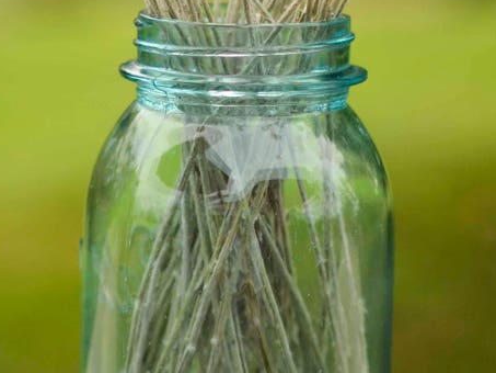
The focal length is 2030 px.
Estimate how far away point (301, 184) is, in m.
0.628
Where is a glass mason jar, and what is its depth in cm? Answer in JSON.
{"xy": [237, 315], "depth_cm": 62.1}
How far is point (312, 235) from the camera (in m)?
0.631
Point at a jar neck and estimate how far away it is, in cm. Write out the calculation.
Location: (243, 64)
Endpoints: (125, 64), (365, 71)
Size in pixels = √((365 − 125)² + (71 − 64)²) = 240 px
Actual size ≈ 7.3 cm
Depth = focal length × actual size / size in pixels = 2030 × 7.3 / 240 = 61.7 cm
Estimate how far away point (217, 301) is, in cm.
62.1
